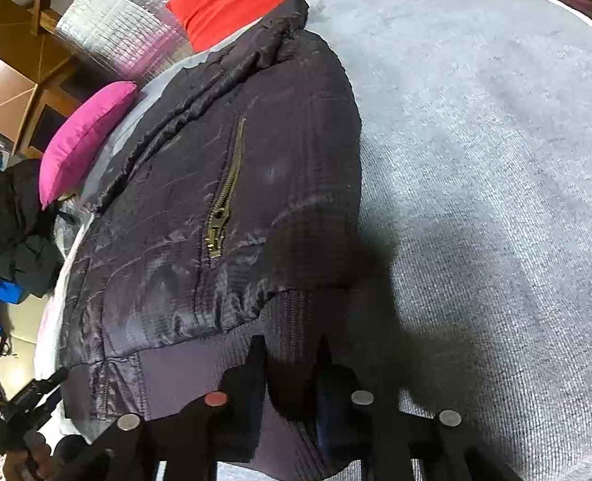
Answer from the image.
**Question:** Now find how far the dark jacket near (228, 199) is from the grey blanket near (514, 180). Measure in mm. A rough figure will do. Say it as you would aloud.
**Answer:** one hundred sixty-eight millimetres

**Question:** In terms of distance from the camera, does the grey blanket near (514, 180) exceed the dark jacket near (228, 199)? Write 1 for yes and 0 for no.
**Answer:** 0

**Question:** dist pixel (81, 341) to pixel (460, 339) in mm? A rough figure will do. Say it as you would aloud.
**Answer:** three hundred seventy millimetres

**Question:** From this vantage point, how far off is pixel (457, 406) in mm? A rough figure will do. Say it as you would aloud.
**Answer:** eighty-four millimetres

**Question:** Estimate depth: pixel (81, 341). Measure in mm. A rough figure will do. Say it as you would aloud.
**Answer:** two hundred sixty-one millimetres

**Question:** What distance is pixel (460, 339) from the camera at in mm? A rough figure will do. Say it as you would aloud.
**Answer:** ninety-seven millimetres

**Question:** What distance separates pixel (128, 209) from the camera in mm? A rough figure will do. Say it as you would aloud.
**Answer:** three hundred thirty-one millimetres

